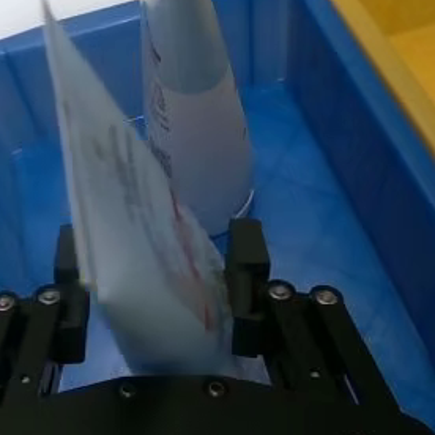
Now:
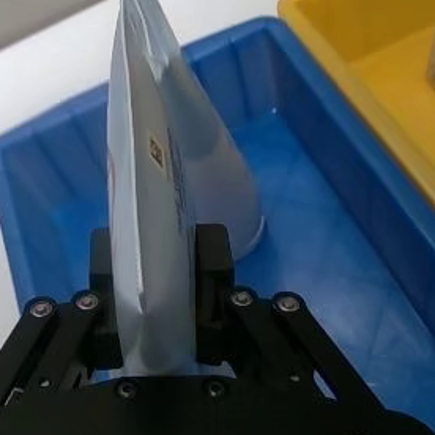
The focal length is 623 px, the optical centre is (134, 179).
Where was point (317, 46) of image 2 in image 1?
[346, 4]
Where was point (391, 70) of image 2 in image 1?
[416, 56]
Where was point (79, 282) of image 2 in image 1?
[32, 235]
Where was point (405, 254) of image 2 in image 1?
[414, 252]
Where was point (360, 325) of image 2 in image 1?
hidden
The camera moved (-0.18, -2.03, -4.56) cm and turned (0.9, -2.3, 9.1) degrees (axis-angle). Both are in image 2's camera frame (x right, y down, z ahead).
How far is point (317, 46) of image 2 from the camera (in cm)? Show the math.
Match in image 1: (346, 4)
Lens distortion: small
Without the rotation = (346, 4) rotated by (-0.9, 2.3, -9.1) degrees = (343, -21)
Disparity in y = -21 − 46 = -67 px
Pixels from centre = -21 − 179 = -200 px
Depth = (focal length × move down − pixels from centre × move ahead) / disparity = (623 × (-2.03) − (-200) × (-4.56)) / (-67) = (-1264.69 − 912) / (-67) = -2176.69 / (-67) = 32.5 cm
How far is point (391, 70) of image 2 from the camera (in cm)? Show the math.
Match in image 1: (416, 56)
Lens distortion: small
Without the rotation = (416, 56) rotated by (-0.9, 2.3, -9.1) degrees = (423, 18)
Disparity in y = 18 − 70 = -52 px
Pixels from centre = 18 − 179 = -161 px
Depth = (focal length × move down − pixels from centre × move ahead) / disparity = (623 × (-2.03) − (-161) × (-4.56)) / (-52) = (-1264.69 − 734.16) / (-52) = -1998.85 / (-52) = 38.4 cm
